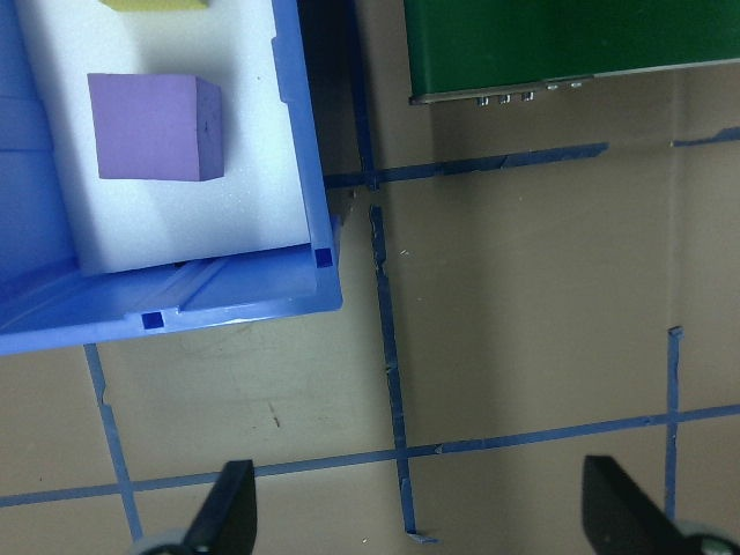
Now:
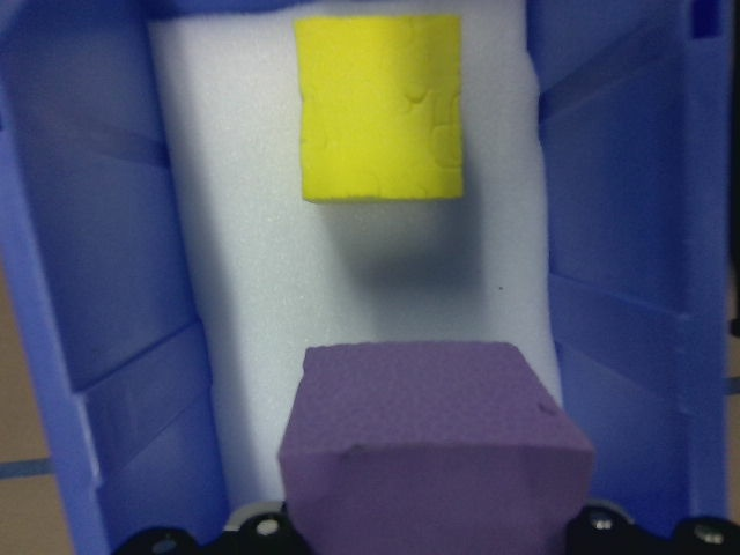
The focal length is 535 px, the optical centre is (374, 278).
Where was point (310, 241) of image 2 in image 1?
[118, 36]
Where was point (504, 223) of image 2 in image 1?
[247, 25]
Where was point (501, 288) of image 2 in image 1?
[248, 70]
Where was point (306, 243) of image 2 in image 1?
[116, 38]
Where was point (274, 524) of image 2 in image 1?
on the gripper
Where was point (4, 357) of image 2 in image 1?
out of view
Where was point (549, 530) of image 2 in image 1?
on the gripper
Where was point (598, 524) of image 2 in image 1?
on the gripper
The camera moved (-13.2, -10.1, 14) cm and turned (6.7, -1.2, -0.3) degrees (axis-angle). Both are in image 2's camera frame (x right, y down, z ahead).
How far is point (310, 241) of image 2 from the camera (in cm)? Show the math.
In image 1: (118, 36)
Lens distortion: small
With the camera's turn undone = (118, 36) rotated by (-6.7, 1.2, 0.3) degrees = (144, 109)
Shift in x = 144 − 310 = -166 px
Pixels from centre = 144 − 374 = -230 px
Depth = (focal length × move right − pixels from centre × move ahead) / shift = (535 × (-13.2) − (-230) × 14) / (-166) = (-7062 − (-3220)) / (-166) = -3842 / (-166) = 23.1 cm
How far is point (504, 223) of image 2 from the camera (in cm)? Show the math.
In image 1: (247, 25)
Lens distortion: small
With the camera's turn undone = (247, 25) rotated by (-6.7, 1.2, 0.3) degrees = (265, 98)
Shift in x = 265 − 504 = -239 px
Pixels from centre = 265 − 374 = -109 px
Depth = (focal length × move right − pixels from centre × move ahead) / shift = (535 × (-13.2) − (-109) × 14) / (-239) = (-7062 − (-1526)) / (-239) = -5536 / (-239) = 23.2 cm
